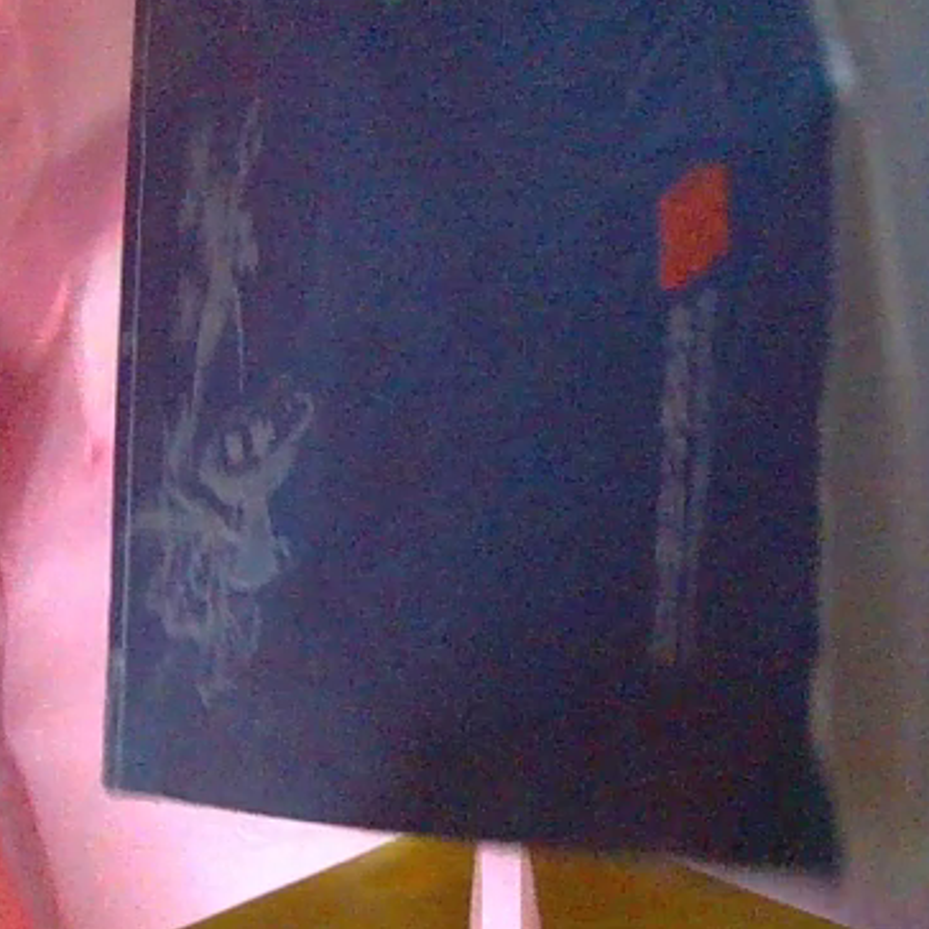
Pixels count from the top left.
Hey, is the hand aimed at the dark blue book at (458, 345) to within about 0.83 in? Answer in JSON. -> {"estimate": false}
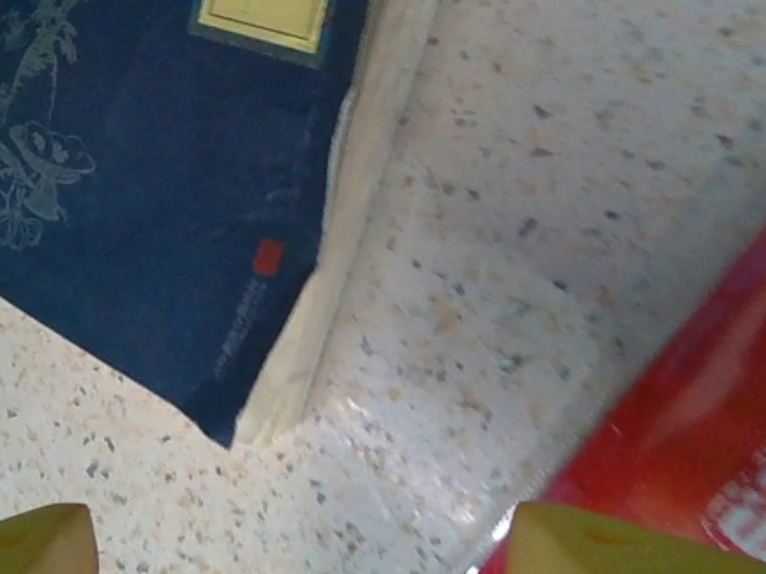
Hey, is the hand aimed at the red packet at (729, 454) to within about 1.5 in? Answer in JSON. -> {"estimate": false}
